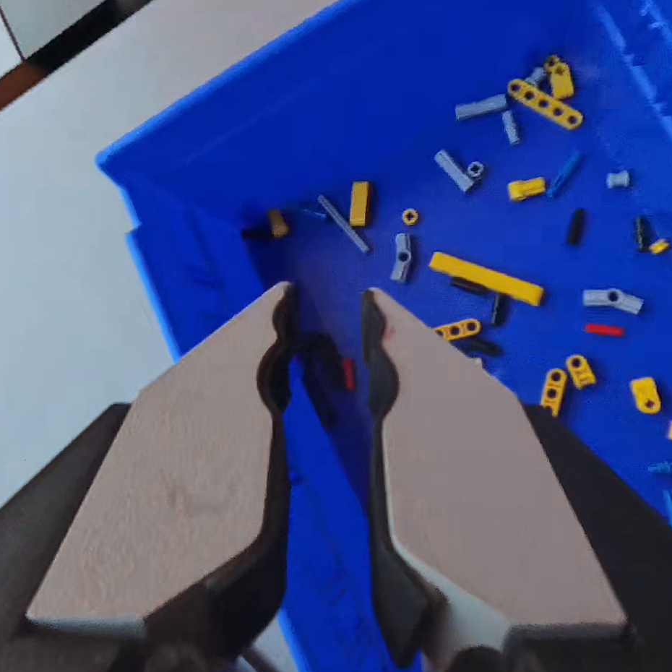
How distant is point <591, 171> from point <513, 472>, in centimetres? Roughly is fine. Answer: 24
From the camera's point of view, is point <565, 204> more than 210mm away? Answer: Yep.
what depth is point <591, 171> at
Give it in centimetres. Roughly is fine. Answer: 28
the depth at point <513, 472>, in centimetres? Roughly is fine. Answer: 8
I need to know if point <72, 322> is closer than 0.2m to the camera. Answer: Nope.
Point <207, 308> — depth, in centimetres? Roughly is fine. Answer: 25
